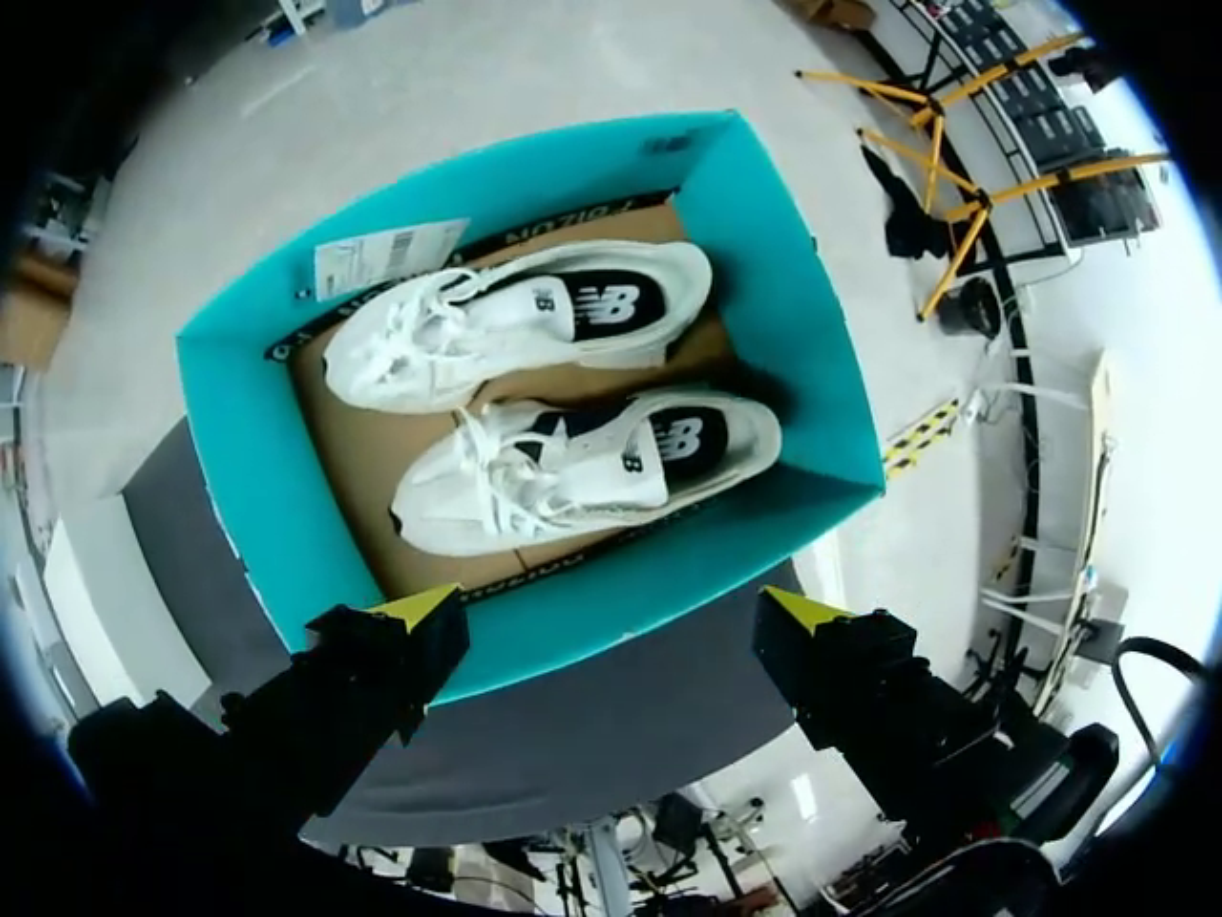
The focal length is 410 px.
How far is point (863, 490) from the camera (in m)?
0.241
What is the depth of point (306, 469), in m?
0.267
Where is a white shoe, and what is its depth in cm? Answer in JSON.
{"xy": [592, 304], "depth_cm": 28.9}
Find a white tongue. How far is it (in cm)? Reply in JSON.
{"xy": [608, 476], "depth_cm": 24.3}
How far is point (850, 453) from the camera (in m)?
0.252
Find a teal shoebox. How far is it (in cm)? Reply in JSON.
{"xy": [478, 201], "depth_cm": 21.7}
